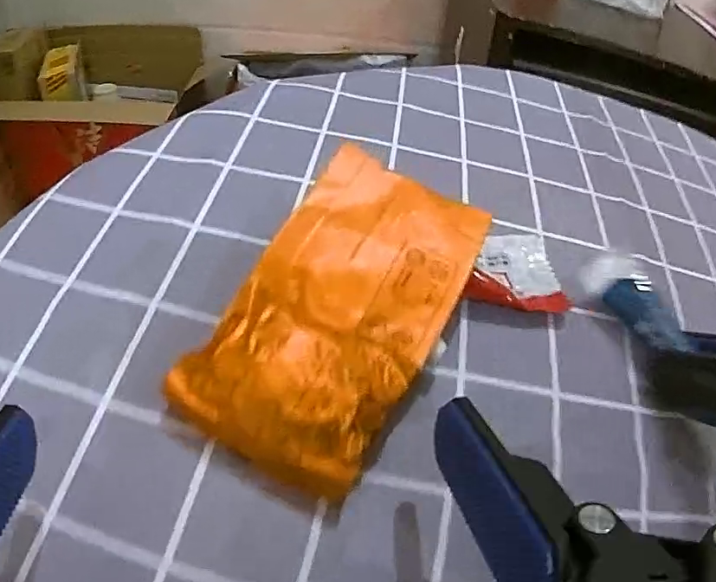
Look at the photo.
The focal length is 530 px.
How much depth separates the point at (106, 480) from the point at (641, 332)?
Around 2.0 inches
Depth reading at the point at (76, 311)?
Around 6.1 inches
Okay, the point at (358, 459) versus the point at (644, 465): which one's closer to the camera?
The point at (358, 459)
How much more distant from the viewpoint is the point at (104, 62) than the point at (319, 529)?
Around 35.9 inches
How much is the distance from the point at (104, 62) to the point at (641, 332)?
Around 47.9 inches
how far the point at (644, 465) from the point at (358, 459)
Around 4.0 inches
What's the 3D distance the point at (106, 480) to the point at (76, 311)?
Around 2.4 inches
